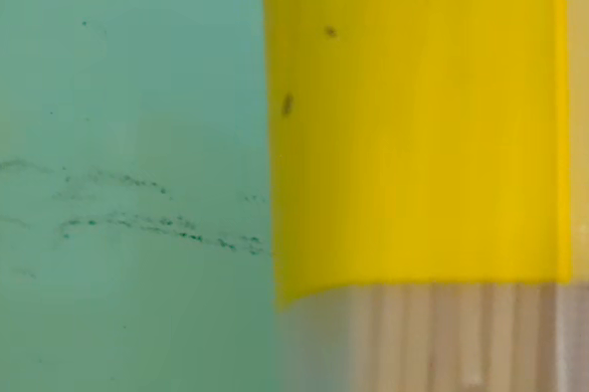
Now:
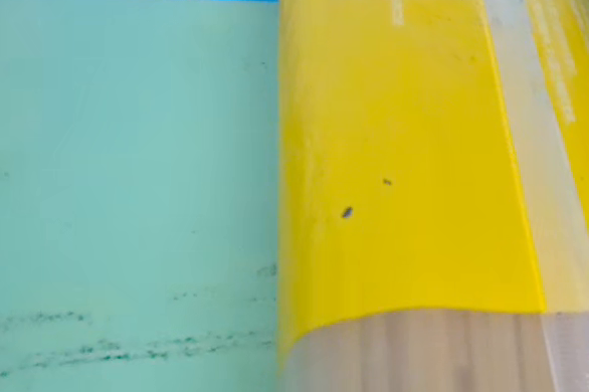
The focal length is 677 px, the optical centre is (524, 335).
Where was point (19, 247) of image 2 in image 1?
[112, 107]
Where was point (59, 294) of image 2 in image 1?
[145, 162]
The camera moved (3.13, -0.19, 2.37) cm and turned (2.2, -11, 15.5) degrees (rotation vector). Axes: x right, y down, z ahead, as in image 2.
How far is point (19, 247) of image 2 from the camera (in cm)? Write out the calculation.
Match in image 1: (112, 107)
Lens distortion: small, but non-square pixels can throw off triangulation
Depth by eye: about 12.5 cm
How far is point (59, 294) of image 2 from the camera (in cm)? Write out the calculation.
Match in image 1: (145, 162)
Lens distortion: small, but non-square pixels can throw off triangulation
Depth by eye: about 12.2 cm
